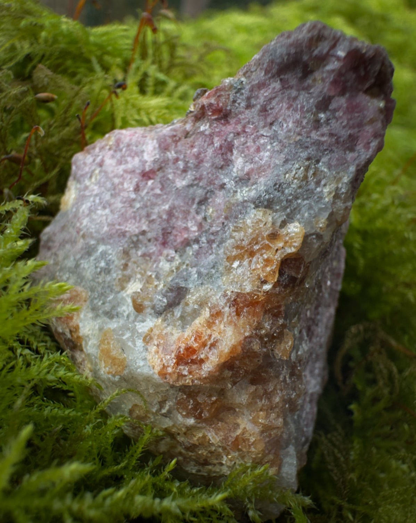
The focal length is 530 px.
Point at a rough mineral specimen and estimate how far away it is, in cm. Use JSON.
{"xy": [224, 251], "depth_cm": 6.6}
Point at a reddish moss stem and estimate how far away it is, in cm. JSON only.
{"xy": [26, 152], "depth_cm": 7.9}
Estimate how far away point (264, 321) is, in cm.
6.5
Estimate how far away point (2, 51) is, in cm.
8.9
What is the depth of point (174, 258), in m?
0.07
